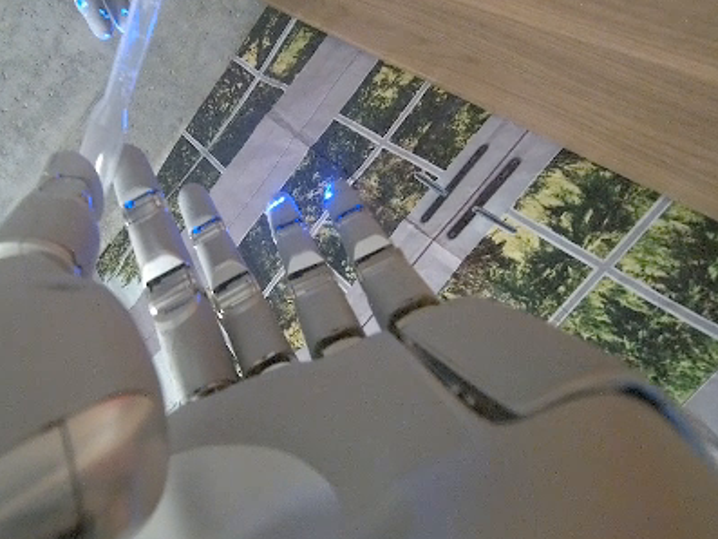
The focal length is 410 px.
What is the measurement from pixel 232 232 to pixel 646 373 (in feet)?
1.918

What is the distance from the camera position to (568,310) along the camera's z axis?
0.500 m

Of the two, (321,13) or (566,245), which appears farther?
(321,13)

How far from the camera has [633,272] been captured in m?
0.494

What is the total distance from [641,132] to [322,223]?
0.376 metres

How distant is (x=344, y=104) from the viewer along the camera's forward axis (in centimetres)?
71.9

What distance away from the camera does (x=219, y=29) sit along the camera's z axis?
86.2 centimetres

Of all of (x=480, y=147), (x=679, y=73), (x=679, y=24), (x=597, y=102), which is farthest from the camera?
(x=480, y=147)

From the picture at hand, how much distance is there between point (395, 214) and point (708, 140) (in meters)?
0.305

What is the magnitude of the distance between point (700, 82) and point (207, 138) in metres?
0.760

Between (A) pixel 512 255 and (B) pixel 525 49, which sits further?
(A) pixel 512 255

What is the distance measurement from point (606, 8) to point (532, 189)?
0.211 m

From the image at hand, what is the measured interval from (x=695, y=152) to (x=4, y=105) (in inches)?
38.10

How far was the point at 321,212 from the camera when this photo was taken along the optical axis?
0.659 meters

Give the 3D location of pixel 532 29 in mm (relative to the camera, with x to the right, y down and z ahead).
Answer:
(157, -211, 438)

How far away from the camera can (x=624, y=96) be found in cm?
43.0

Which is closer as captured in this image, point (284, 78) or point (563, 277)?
point (563, 277)

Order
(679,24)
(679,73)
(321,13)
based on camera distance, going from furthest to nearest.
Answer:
(321,13) > (679,73) > (679,24)

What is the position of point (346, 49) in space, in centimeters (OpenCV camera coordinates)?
(-3.1, -37.2, 76.2)

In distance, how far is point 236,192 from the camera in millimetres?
752

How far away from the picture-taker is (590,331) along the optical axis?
1.595 feet

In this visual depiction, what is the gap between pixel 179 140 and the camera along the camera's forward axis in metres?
0.885

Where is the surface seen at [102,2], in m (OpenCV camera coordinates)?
(-0.160, -0.155, 0.224)
